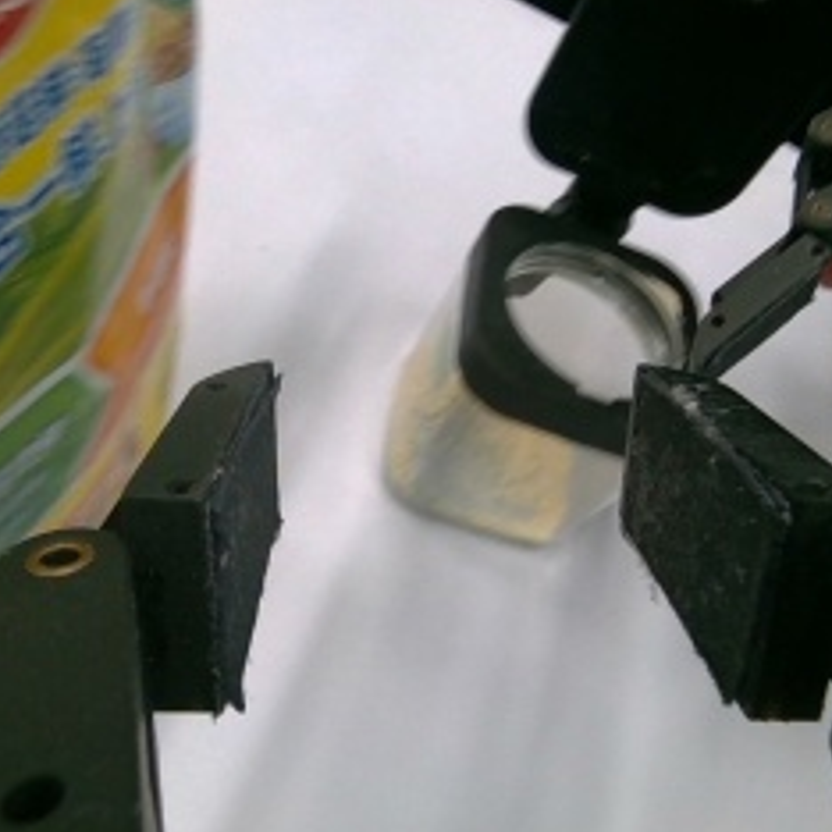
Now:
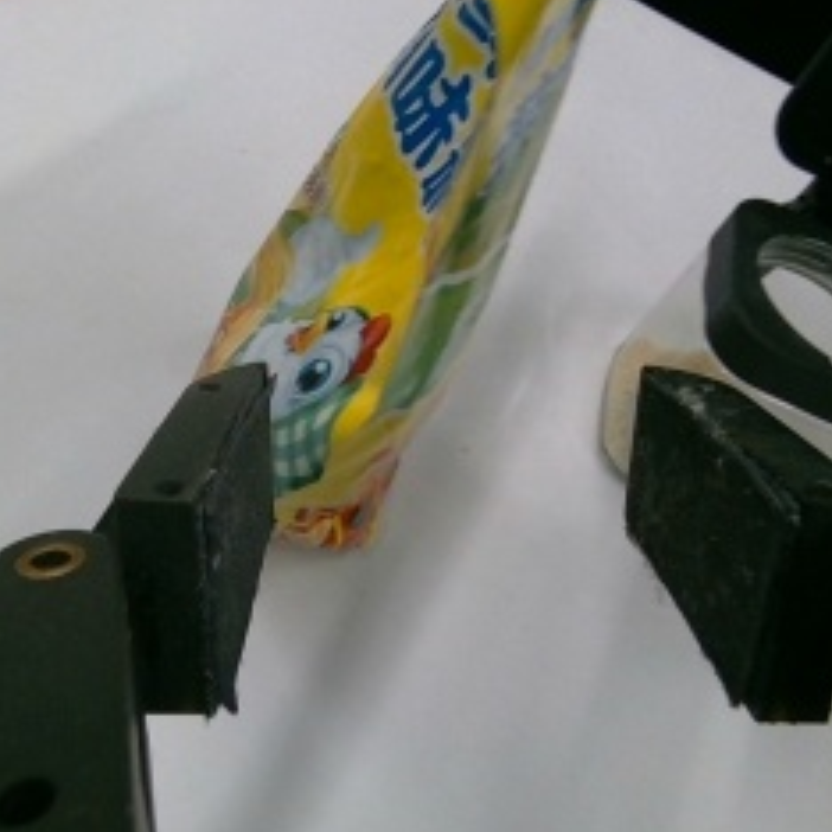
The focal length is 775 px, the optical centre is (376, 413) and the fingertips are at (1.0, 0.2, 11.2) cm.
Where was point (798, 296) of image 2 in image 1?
[565, 306]
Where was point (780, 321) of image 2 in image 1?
[524, 349]
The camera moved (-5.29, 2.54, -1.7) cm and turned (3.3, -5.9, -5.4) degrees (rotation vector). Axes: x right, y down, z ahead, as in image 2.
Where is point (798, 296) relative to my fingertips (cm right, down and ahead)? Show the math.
Match in image 1: (565, 306)
Lens distortion: small
Corrected for the turn = (565, 306) rotated by (-3.3, 5.9, 5.4) degrees = (658, 371)
Shift in x = 658 - 798 = -140 px
Pixels from centre = 658 - 376 = 282 px
Depth = (focal length × move right - pixels from centre × move ahead) / shift = (775 × (-5.29) - 282 × (-1.7)) / (-140) = (-4099.75 - (-479.4)) / (-140) = -3620.35 / (-140) = 25.9 cm
Right of the camera = (x - centre x) × depth / focal length = (798 - 376) × 25.9 / 775 = 14.1 cm
Down from the camera = (y - centre y) × depth / focal length = (296 - 413) × 25.9 / 775 = -3.9 cm
From the fingertips = (right, down, depth) - fingertips = (14.1, -3.9, 25.9) - (1.0, 0.2, 11.2) = (13.1, -4.1, 14.7) cm
Between the fingers? no
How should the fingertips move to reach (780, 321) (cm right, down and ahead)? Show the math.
Match in image 1: (524, 349)
Lens distortion: small
Corrected for the turn = (524, 349) rotated by (-3.3, 5.9, 5.4) degrees = (612, 411)
Shift in x = 612 - 780 = -168 px
Pixels from centre = 612 - 376 = 236 px
Depth = (focal length × move right - pixels from centre × move ahead) / shift = (775 × (-5.29) - 236 × (-1.7)) / (-168) = (-4099.75 - (-401.2)) / (-168) = -3698.55 / (-168) = 22.0 cm
Right of the camera = (x - centre x) × depth / focal length = (780 - 376) × 22.0 / 775 = 11.5 cm
Down from the camera = (y - centre y) × depth / focal length = (321 - 413) × 22.0 / 775 = -2.6 cm
From the fingertips = (right, down, depth) - fingertips = (11.5, -2.6, 22.0) - (1.0, 0.2, 11.2) = (10.5, -2.8, 10.8) cm
Between the fingers? no
